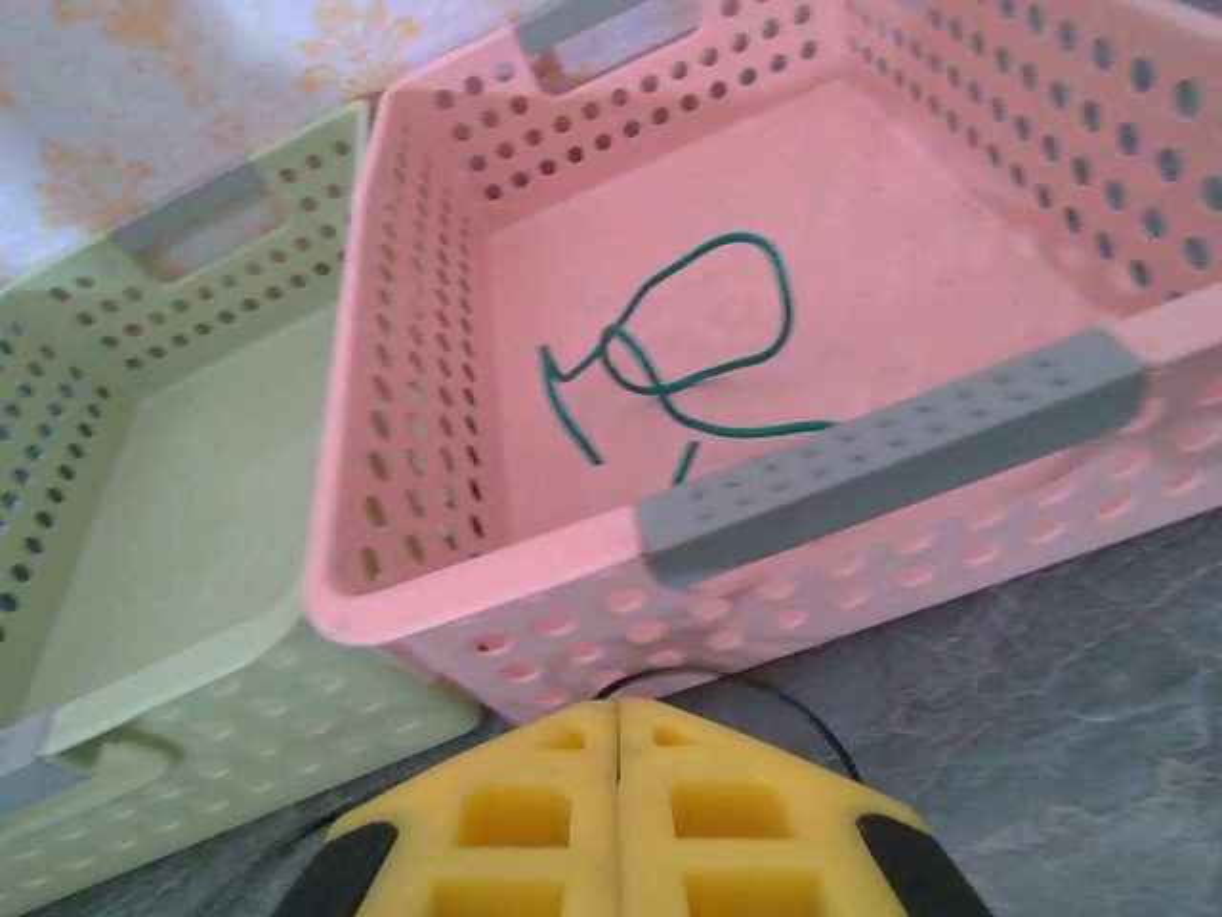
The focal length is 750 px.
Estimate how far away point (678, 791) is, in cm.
7.0
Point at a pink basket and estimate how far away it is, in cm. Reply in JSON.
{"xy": [982, 182], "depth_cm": 25.9}
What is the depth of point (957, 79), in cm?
25.9
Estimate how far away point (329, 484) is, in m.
0.158
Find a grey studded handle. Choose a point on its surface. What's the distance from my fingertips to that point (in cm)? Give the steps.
Where the fingertips would meet: pixel (621, 733), depth: about 9.3 cm
Grey studded handle: pixel (1066, 392), depth: about 11.0 cm
Forward = object depth - fingertip depth = 11.0 - 9.3 = 1.7 cm
Right of the fingertips: about 6.6 cm
Down from the fingertips: about -4.4 cm
Distance = sqrt(forward^2 + right^2 + down^2) = sqrt(1.7^2 + 6.6^2 + (-4.4)^2) = 8.1 cm
